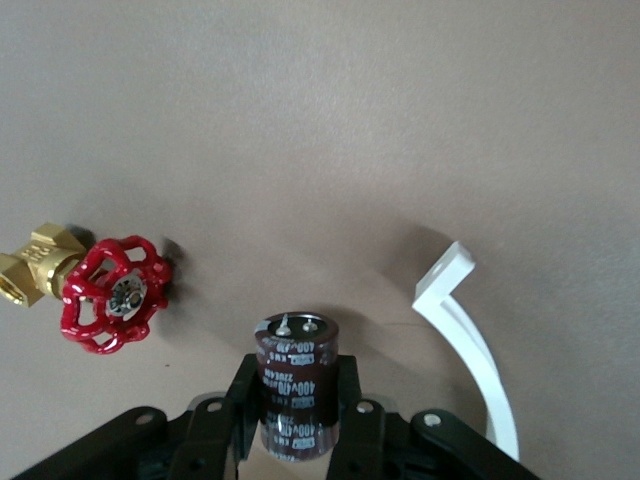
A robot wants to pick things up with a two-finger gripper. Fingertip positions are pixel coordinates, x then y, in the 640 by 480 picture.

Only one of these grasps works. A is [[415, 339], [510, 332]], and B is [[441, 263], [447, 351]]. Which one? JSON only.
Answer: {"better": "A", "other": "finger_hits_object"}

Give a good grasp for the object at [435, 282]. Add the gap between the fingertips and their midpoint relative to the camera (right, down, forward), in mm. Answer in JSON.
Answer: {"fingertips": [[420, 346], [514, 330]], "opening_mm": 36, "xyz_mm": [57, 38, 155]}

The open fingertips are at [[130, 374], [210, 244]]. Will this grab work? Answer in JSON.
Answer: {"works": false, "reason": "slips"}

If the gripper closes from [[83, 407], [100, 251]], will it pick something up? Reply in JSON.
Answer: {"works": false, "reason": "slips"}

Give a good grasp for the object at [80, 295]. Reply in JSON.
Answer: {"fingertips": [[131, 219], [135, 353]]}

